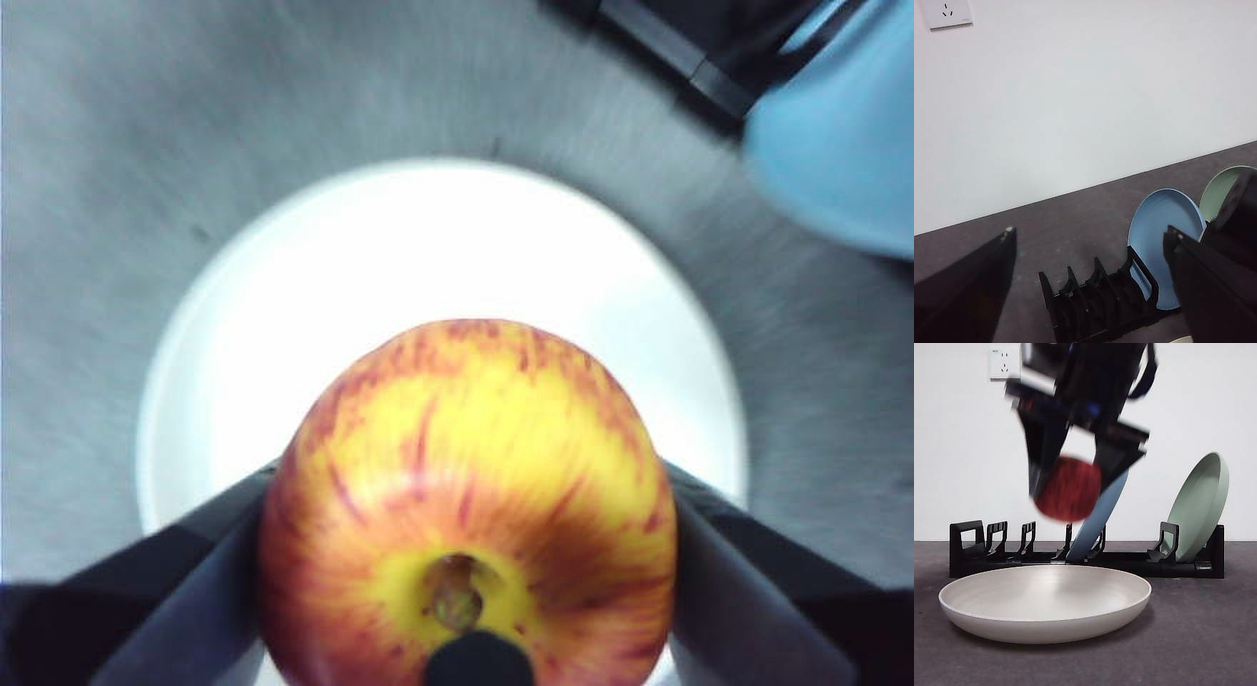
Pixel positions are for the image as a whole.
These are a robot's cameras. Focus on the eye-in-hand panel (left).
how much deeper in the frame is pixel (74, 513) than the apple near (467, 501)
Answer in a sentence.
Pixel (74, 513) sits 17.1 cm further back.
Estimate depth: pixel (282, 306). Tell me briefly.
About 23.8 cm.
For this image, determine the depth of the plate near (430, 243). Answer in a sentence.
The plate near (430, 243) sits about 23.8 cm away.
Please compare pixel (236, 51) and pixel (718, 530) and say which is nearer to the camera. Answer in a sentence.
Pixel (718, 530) sits closer.
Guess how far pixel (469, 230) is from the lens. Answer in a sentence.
It's roughly 23.3 cm from the lens.
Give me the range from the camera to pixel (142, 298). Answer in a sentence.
It's roughly 25.6 cm from the lens.
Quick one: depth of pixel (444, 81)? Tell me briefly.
25.5 cm or so.
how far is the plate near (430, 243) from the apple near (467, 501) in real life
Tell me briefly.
Looks like 16.6 cm.
